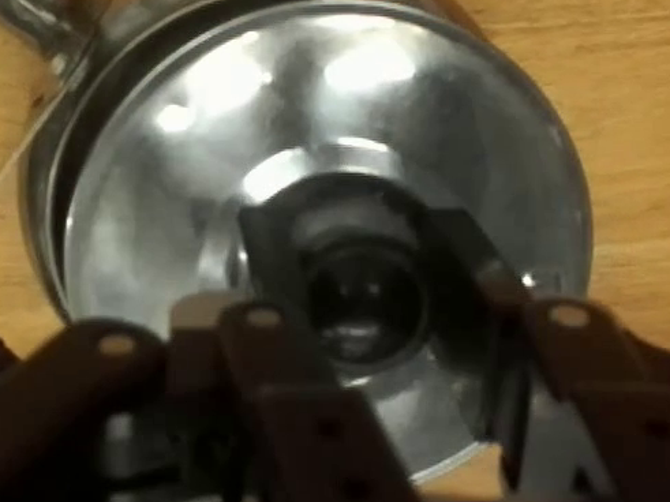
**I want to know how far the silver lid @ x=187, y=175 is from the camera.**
6.5in.

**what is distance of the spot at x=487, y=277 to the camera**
6.0in.

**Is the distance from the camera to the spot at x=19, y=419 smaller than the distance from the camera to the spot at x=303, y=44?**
Yes.

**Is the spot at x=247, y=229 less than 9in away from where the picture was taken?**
Yes.

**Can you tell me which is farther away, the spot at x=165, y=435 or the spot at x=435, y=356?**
The spot at x=435, y=356.

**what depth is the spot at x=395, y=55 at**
6.5in.

